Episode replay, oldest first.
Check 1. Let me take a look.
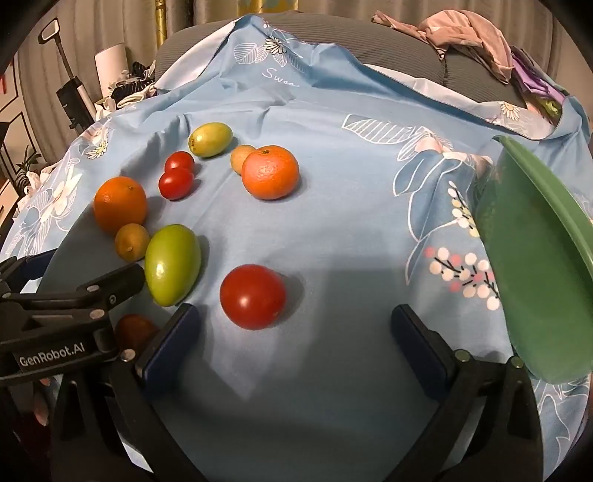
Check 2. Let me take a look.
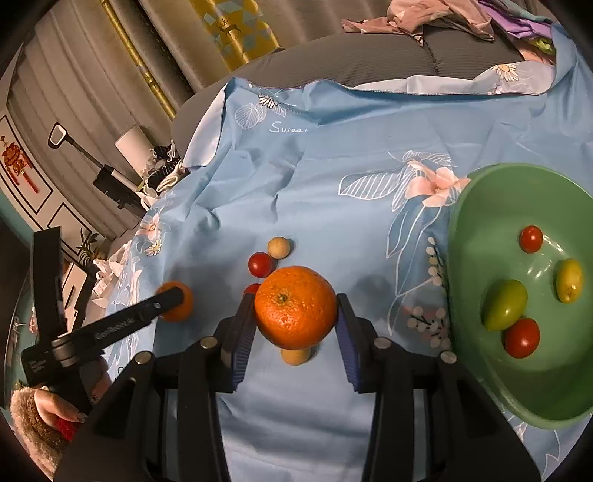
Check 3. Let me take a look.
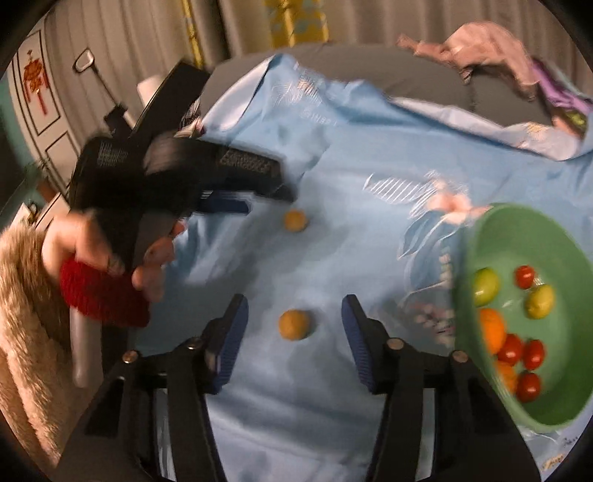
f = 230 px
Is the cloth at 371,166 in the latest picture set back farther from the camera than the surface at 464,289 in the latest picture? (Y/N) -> Y
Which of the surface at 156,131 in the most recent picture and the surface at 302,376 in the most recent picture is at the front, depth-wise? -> It looks like the surface at 156,131 in the most recent picture is nearer.
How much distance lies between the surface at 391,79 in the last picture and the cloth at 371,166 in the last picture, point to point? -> Roughly 277 mm in a straight line.
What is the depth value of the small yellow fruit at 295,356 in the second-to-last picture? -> Maybe 170 mm.
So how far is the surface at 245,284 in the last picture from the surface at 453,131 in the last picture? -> Straight line: 520 mm.
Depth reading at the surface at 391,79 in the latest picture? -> Maybe 384 mm.
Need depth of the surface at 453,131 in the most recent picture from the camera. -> Roughly 374 mm from the viewpoint.
